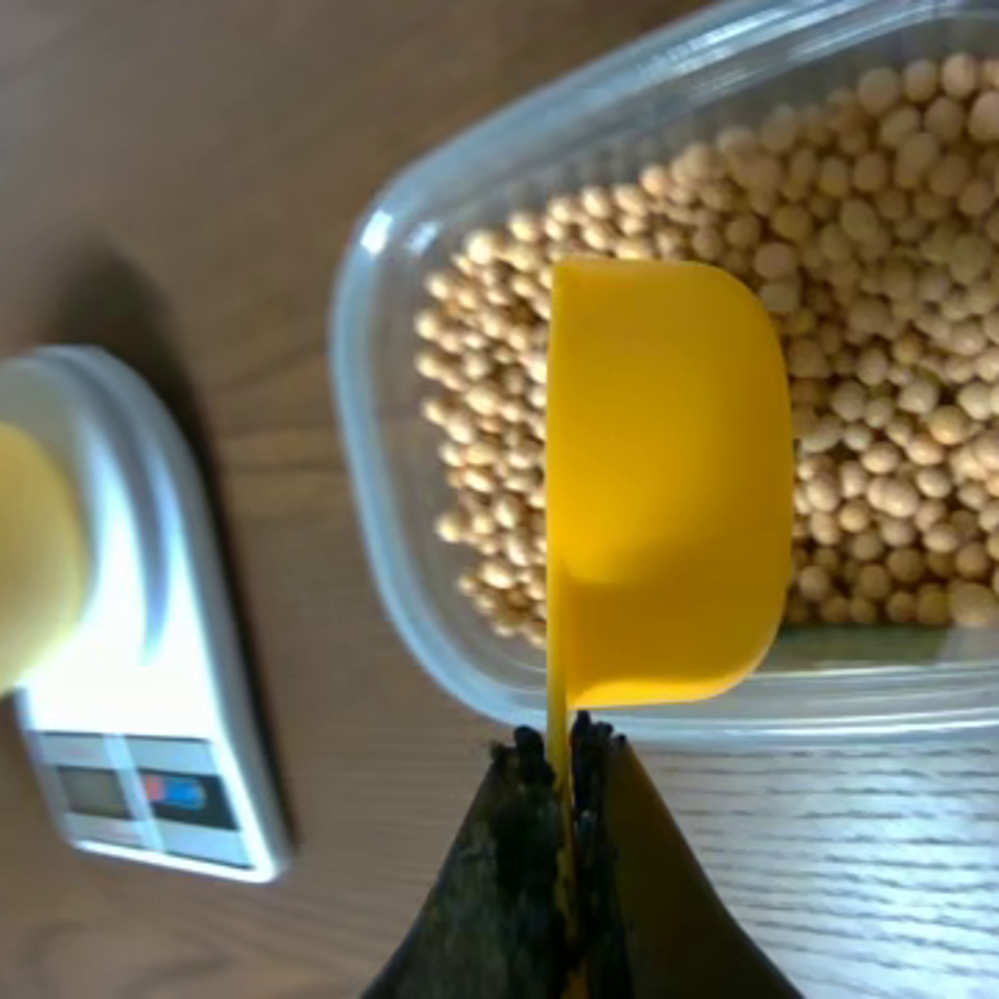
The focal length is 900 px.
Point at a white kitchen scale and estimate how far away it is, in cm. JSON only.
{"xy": [137, 720], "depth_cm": 36.1}
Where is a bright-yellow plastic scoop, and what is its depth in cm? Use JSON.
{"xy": [667, 370], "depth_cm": 10.9}
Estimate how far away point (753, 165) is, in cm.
16.2
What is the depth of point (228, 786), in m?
0.337
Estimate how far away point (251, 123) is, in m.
0.309
